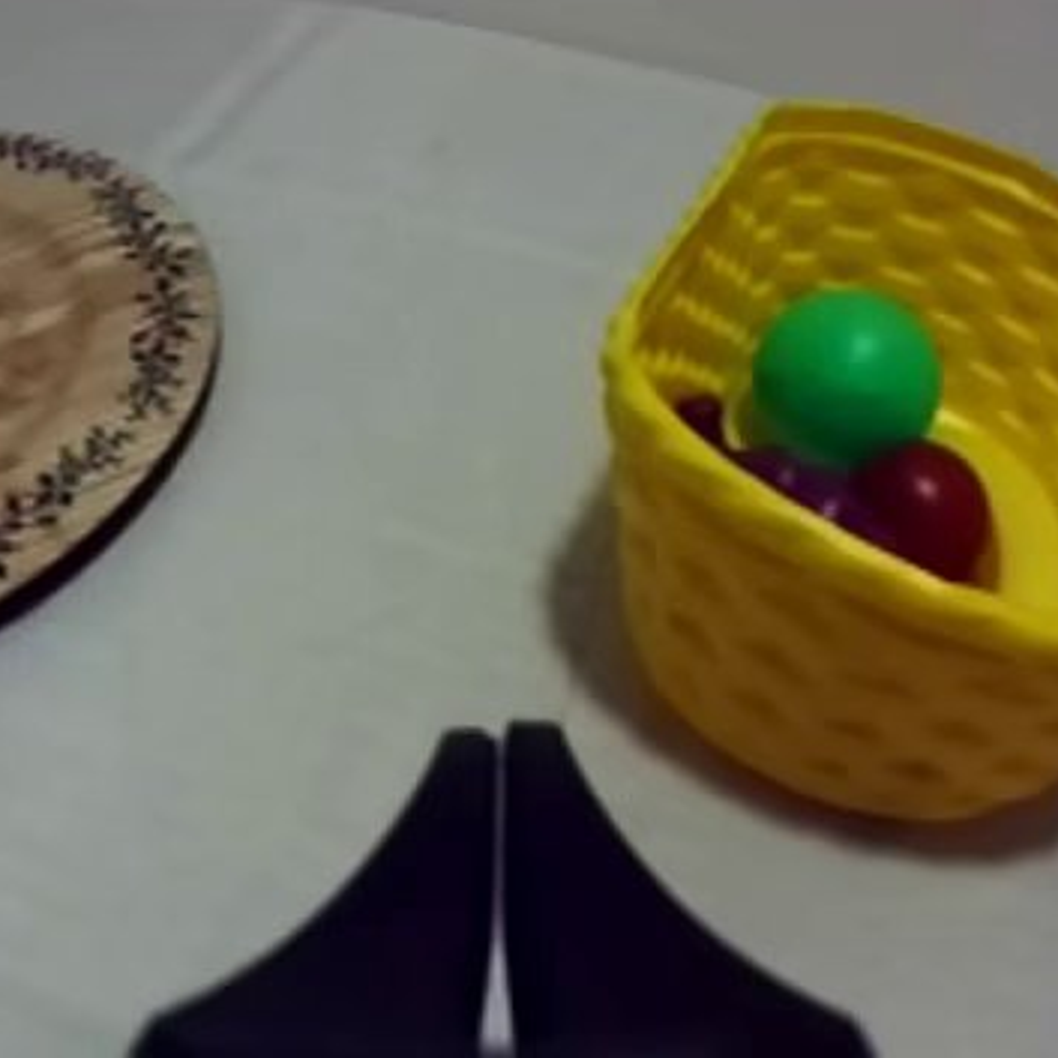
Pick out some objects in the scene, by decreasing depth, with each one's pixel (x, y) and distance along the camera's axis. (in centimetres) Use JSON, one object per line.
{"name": "green ball", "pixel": [840, 379], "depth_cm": 35.1}
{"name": "purple grape bunch", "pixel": [822, 493], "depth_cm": 32.8}

